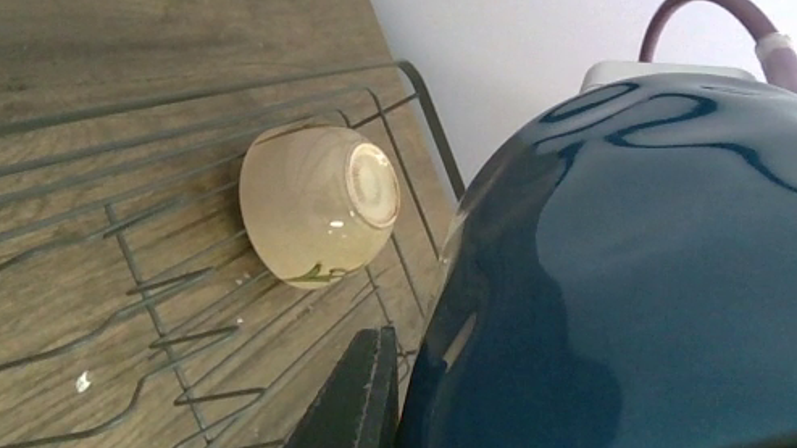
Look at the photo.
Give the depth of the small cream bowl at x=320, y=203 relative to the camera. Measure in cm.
38.8 cm
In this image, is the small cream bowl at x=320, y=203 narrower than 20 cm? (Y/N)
Y
